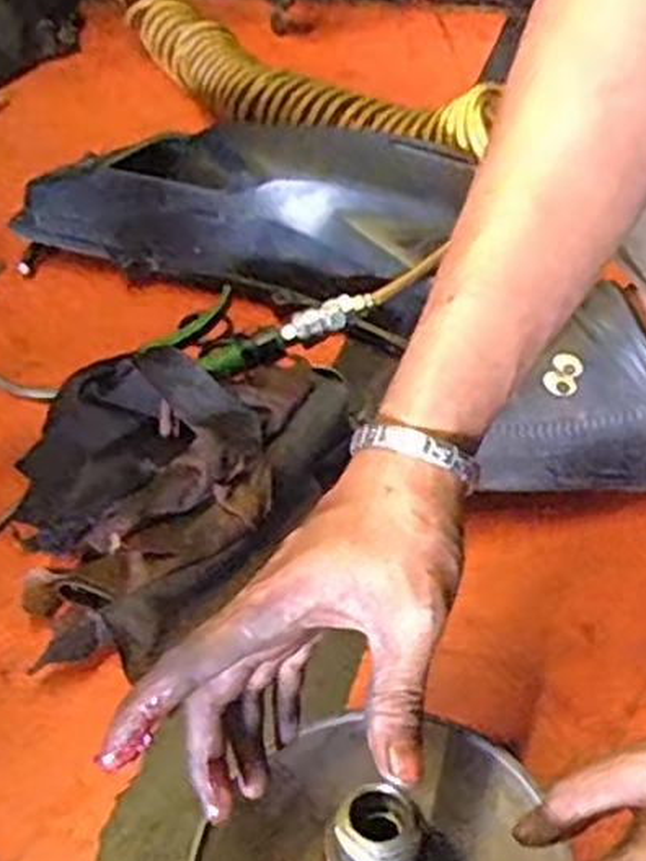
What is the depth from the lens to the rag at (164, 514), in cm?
58.1
